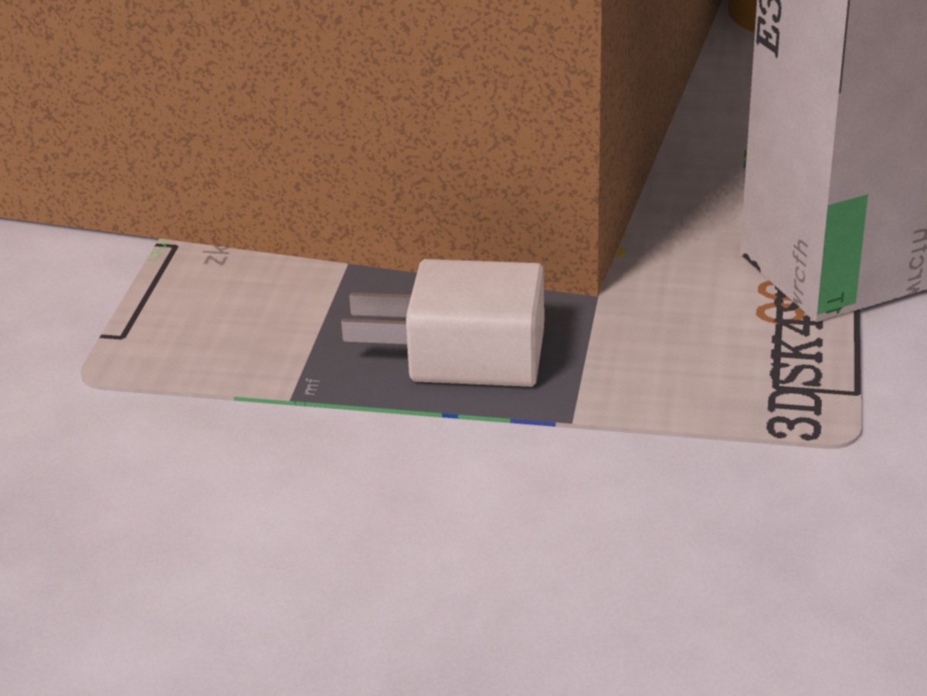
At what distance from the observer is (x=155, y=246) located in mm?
530

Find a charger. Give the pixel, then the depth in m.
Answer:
(461, 322), 0.454 m

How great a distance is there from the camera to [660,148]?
570mm

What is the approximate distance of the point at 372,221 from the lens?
1.666 feet

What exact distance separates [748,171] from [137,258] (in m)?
0.181

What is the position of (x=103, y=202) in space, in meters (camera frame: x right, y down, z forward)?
(-0.108, -0.044, 0.532)

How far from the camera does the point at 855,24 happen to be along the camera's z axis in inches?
17.17

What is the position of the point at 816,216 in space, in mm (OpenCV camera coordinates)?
(94, -35, 471)

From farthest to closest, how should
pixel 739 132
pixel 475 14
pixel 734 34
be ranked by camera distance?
1. pixel 734 34
2. pixel 739 132
3. pixel 475 14

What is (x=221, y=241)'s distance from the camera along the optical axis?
528 millimetres

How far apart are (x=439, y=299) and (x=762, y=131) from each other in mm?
103

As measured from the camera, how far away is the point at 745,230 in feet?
1.667

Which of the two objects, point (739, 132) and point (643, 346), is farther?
point (739, 132)

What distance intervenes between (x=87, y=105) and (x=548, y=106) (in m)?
0.139

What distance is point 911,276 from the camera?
491mm

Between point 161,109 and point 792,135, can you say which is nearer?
point 792,135

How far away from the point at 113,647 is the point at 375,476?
80mm

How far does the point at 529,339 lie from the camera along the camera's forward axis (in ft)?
1.490
